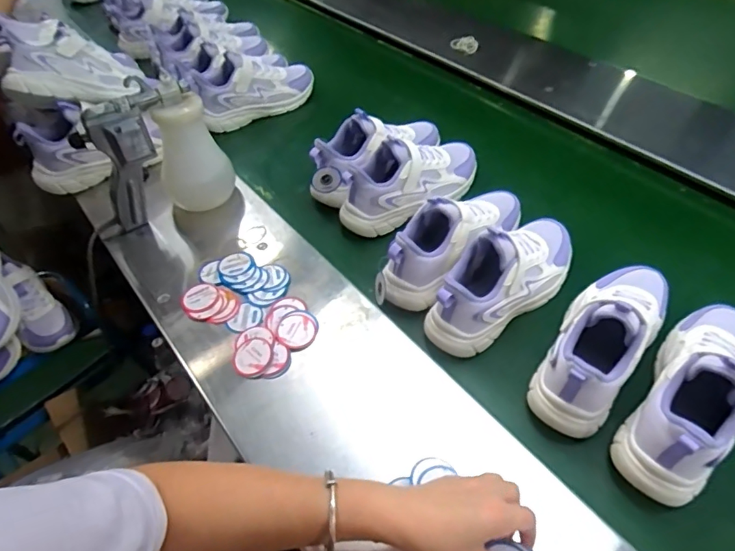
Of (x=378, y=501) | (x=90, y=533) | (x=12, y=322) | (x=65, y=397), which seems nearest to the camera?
(x=90, y=533)

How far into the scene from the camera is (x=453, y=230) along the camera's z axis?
606 mm

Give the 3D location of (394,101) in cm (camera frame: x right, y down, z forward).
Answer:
(6.0, -38.2, 104.7)

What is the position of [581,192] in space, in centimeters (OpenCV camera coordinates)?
(35.7, -14.0, 79.9)

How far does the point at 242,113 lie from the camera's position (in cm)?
93.3

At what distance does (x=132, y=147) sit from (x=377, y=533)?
567 millimetres

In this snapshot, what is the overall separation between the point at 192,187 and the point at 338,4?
96.9 centimetres

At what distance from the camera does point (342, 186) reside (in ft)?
2.485

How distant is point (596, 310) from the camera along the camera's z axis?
509 mm

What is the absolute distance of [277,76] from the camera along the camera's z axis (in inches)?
37.77

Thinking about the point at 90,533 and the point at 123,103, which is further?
the point at 123,103

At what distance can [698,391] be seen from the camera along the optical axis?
0.470 metres

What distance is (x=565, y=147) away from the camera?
0.871 meters

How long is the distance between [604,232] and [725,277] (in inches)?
6.47

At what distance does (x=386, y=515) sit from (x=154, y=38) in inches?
40.58

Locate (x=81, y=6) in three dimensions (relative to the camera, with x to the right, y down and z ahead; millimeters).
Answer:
(-779, -733, 1304)

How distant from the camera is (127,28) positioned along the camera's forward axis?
1.102m

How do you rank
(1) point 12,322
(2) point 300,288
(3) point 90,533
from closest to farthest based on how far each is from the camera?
(3) point 90,533
(2) point 300,288
(1) point 12,322

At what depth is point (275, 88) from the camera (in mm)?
952

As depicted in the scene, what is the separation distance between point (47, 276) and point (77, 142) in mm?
462

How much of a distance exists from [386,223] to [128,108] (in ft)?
1.259

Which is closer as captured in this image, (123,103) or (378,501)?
(378,501)

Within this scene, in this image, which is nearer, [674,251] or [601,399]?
[601,399]
